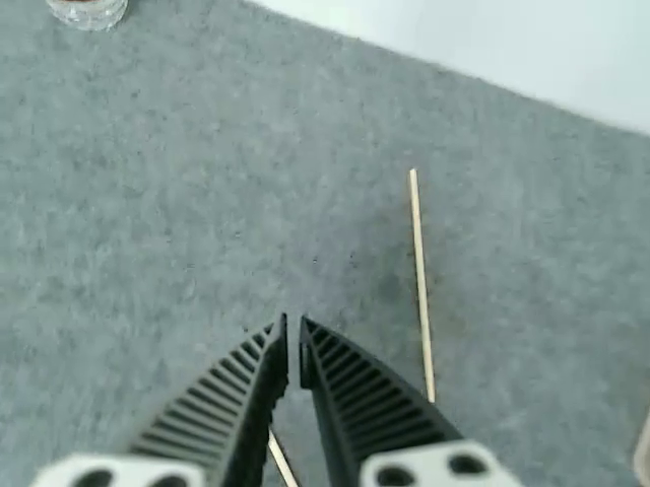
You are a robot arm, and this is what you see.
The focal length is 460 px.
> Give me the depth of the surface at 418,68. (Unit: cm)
It's 35.5 centimetres away.
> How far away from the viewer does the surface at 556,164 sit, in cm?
32.7 centimetres from the camera.
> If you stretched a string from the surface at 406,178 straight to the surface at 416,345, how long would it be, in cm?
About 11.7 centimetres, straight-line.
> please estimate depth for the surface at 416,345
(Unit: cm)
About 30.5 centimetres from the camera.
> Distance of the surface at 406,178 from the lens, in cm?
About 33.2 centimetres from the camera.
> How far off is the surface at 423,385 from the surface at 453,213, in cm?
About 11.8 centimetres, straight-line.
